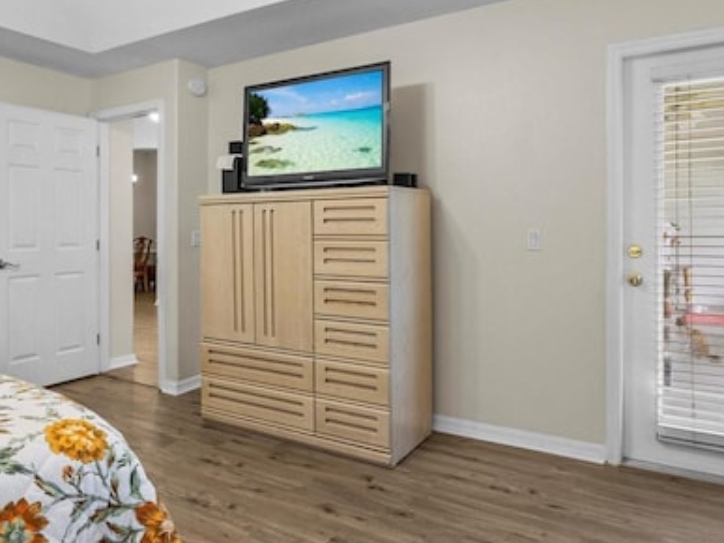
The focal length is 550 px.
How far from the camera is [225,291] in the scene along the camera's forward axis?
10.9 ft

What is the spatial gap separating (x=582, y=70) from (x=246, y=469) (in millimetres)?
2574

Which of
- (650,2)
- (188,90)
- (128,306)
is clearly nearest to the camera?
(650,2)

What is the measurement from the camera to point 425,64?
3.04 metres

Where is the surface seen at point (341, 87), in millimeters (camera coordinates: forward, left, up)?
(2942, 114, 1038)

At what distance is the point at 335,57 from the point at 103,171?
2.19m

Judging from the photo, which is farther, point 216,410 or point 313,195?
point 216,410

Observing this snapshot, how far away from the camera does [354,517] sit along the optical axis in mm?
2364

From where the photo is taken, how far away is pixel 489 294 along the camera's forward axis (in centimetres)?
299

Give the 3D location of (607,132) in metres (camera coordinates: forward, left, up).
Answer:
(2.57, -1.19, 0.69)

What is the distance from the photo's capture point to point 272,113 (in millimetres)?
3207

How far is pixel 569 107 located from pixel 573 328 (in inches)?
43.8

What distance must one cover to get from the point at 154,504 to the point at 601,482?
79.9 inches

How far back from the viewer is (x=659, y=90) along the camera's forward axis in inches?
97.8

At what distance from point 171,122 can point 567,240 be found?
110 inches

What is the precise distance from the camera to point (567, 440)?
9.37ft

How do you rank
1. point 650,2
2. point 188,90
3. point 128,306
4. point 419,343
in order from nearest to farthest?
point 650,2
point 419,343
point 188,90
point 128,306

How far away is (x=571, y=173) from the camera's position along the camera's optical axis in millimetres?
2692

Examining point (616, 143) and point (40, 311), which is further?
point (40, 311)

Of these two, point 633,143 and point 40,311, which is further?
point 40,311

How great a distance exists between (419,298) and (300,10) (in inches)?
67.5

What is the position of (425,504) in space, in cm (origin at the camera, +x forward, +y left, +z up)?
(246, -27, -97)

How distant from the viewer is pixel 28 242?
153 inches
